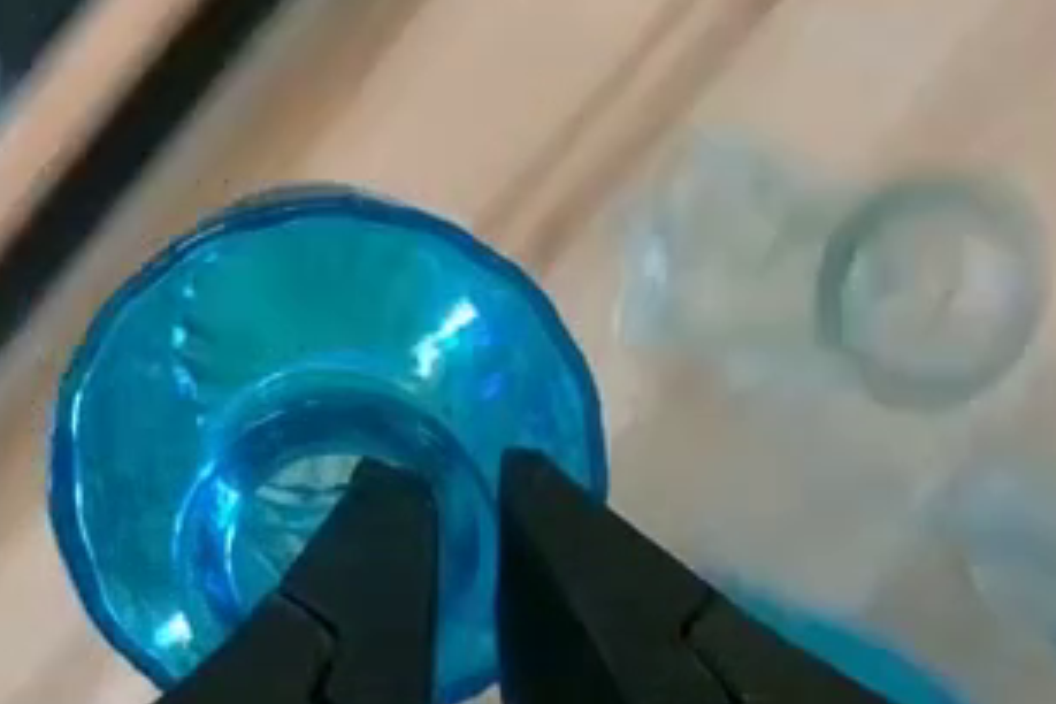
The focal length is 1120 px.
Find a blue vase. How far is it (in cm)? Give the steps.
Location: (329, 339)
Opposite edges: (57, 422), (604, 462)
Size in pixels = sqrt((604 - 57)**2 + (462 - 422)**2) = 548 px
Physical size ~ 5.7 cm
Depth = focal length * physical size / size in pixels = 1120 * 5.7 / 548 = 11.6 cm
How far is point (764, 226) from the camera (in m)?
0.306
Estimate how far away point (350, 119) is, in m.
0.344
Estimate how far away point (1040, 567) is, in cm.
31.0
